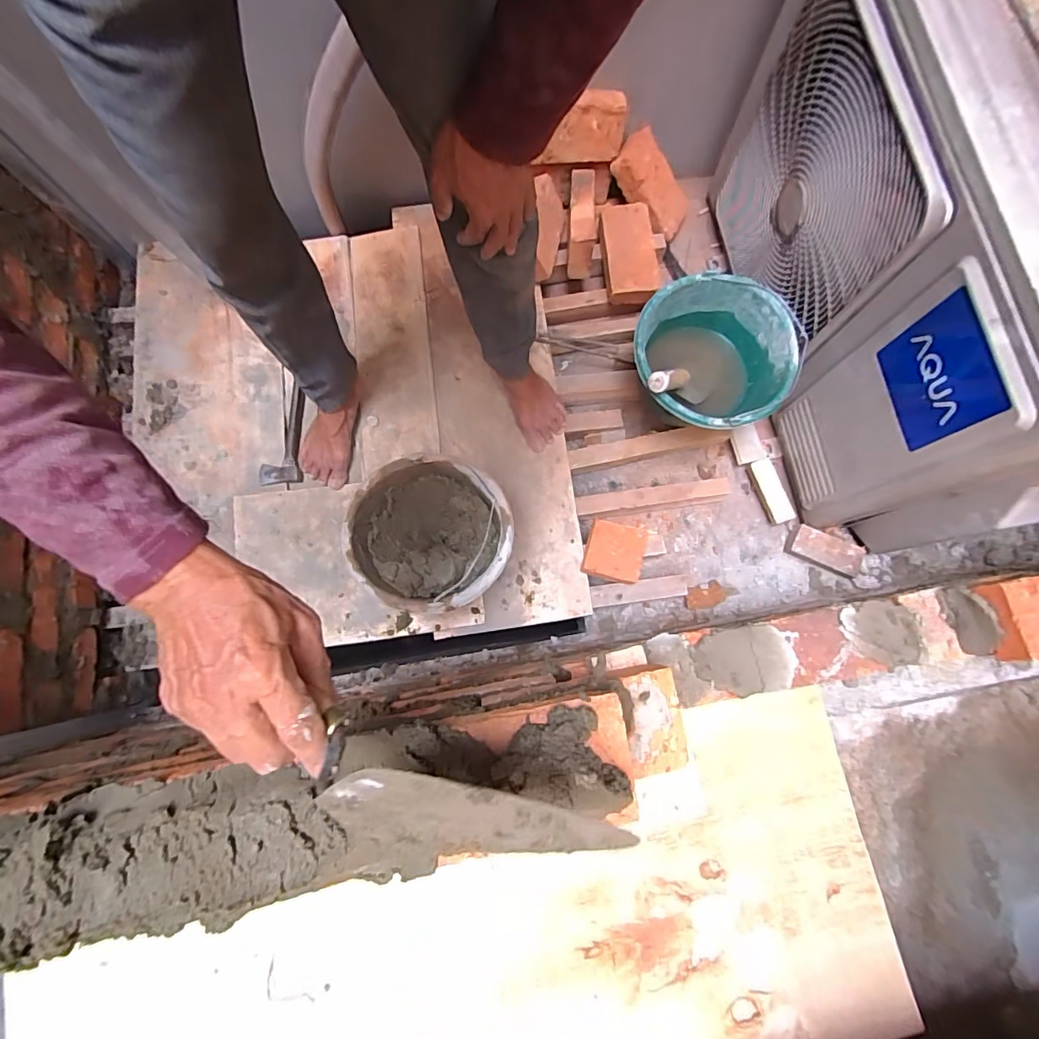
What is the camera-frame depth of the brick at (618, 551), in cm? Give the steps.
Edges: (585, 545), (643, 558)
Physical size across the view ≈ 10.8 cm
Apparent size = √((643 − 585)² + (558 − 545)²) = 59 px
Focal length ≈ 490 px
Depth = focal length × physical size ÷ apparent size = 490 × 10.8 ÷ 59 = 89.7 cm
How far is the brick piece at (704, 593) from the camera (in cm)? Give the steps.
Edges: (686, 604), (726, 590)
Physical size across the view ≈ 8.1 cm
Apparent size = √((726 − 686)² + (604 − 590)²) = 42 px
Depth = focal length × physical size ÷ apparent size = 490 × 8.1 ÷ 42 = 94.5 cm
